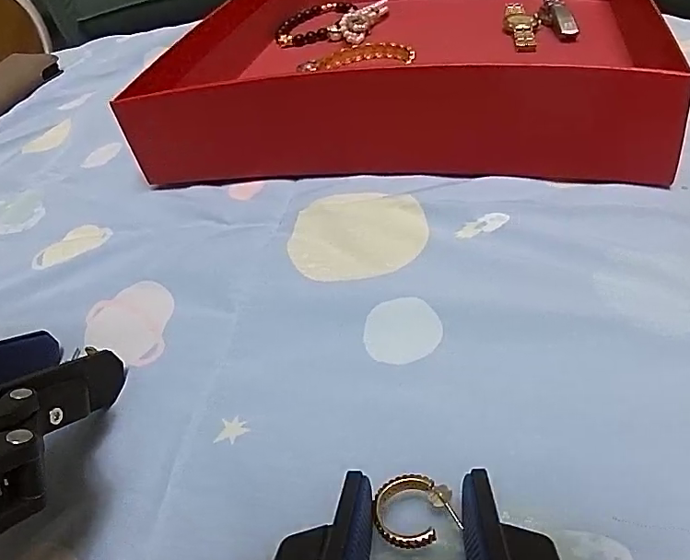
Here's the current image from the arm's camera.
the red tray at <415, 139> distance from viewpoint: 213 millimeters
the spot at <323, 164> distance from viewpoint: 234 millimeters
the spot at <146, 374> distance from viewpoint: 185 millimeters
the spot at <560, 534> distance from viewpoint: 119 millimeters
